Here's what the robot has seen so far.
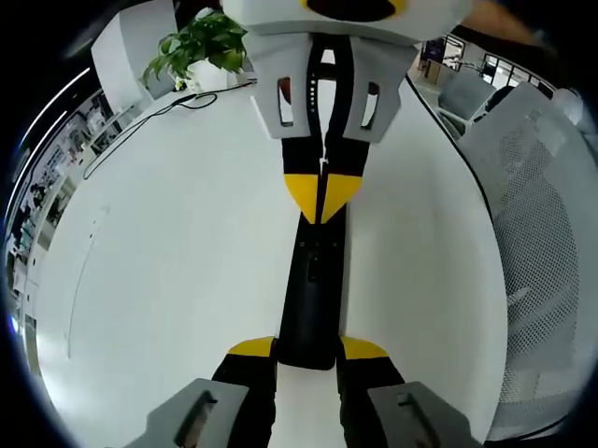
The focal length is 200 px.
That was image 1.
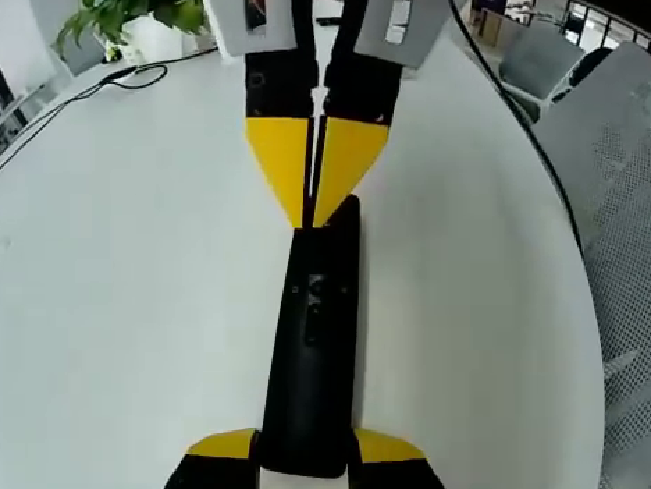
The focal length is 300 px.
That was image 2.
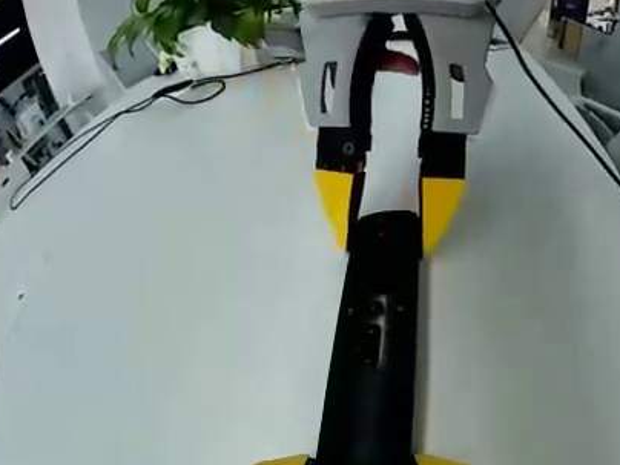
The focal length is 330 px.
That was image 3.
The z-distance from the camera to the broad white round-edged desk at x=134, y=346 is 7.1 inches.
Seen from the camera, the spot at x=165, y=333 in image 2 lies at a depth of 5.7 inches.
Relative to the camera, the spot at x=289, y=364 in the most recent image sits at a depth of 5.9 inches.
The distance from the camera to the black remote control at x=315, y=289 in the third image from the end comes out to 5.1 inches.
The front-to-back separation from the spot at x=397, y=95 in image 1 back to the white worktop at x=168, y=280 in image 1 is 2.9 inches.
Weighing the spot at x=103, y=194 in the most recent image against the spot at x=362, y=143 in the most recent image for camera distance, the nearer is the spot at x=362, y=143 in the most recent image.
